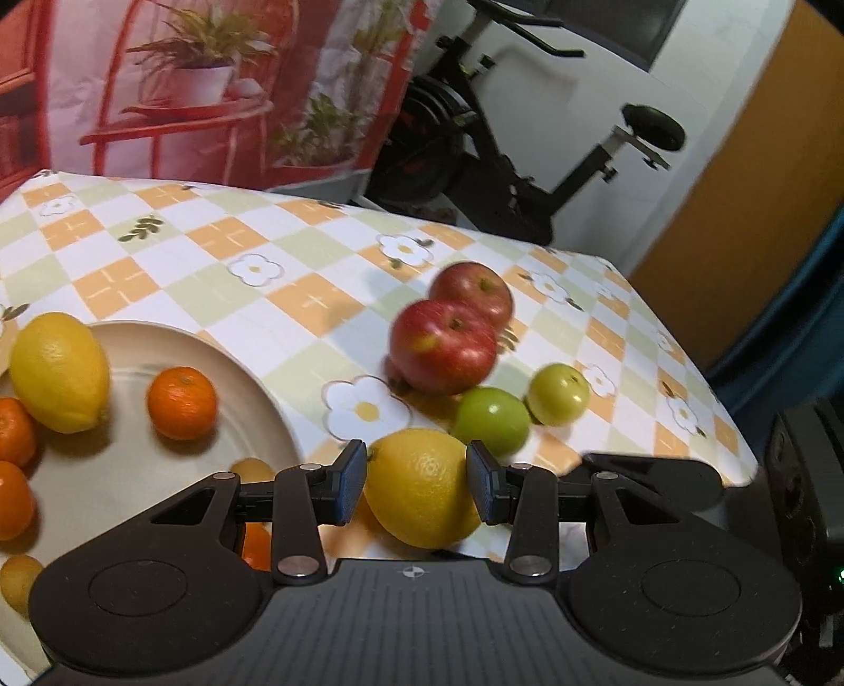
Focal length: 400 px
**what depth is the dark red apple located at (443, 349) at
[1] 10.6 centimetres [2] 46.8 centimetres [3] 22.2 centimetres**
3

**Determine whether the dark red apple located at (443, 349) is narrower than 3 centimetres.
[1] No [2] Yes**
1

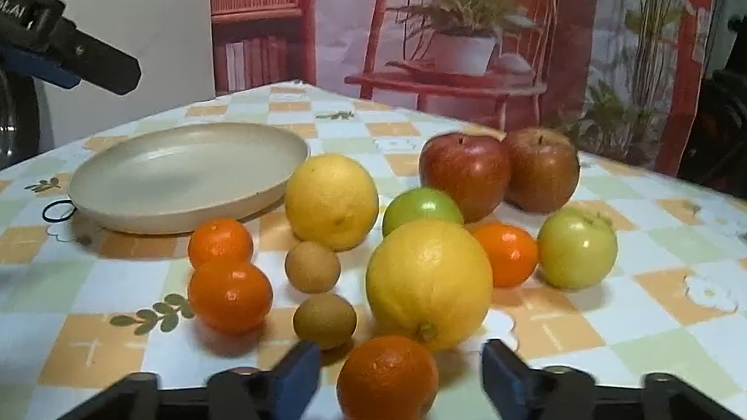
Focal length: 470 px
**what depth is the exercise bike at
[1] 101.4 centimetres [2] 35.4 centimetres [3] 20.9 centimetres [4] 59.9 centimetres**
1

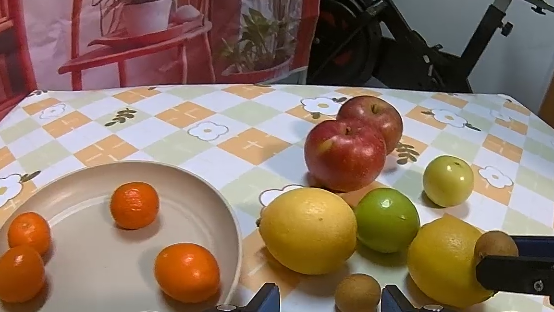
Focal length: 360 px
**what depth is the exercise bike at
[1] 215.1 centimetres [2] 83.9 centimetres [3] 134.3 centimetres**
3

